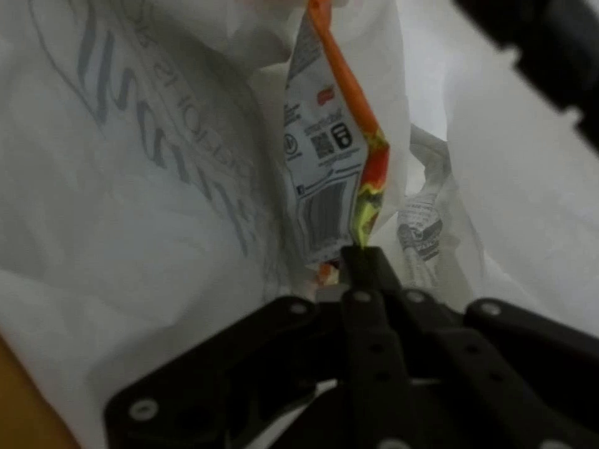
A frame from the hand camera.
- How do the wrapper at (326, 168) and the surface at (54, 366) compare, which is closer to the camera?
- The surface at (54, 366)
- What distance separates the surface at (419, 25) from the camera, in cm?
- 32.0 cm
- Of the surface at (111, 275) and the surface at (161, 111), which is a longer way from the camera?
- The surface at (161, 111)
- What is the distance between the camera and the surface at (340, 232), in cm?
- 17.7 cm
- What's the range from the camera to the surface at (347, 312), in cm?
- 11.8 cm
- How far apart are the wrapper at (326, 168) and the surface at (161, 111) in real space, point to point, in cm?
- 7.0 cm
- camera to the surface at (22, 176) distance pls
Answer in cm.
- 10.7 cm
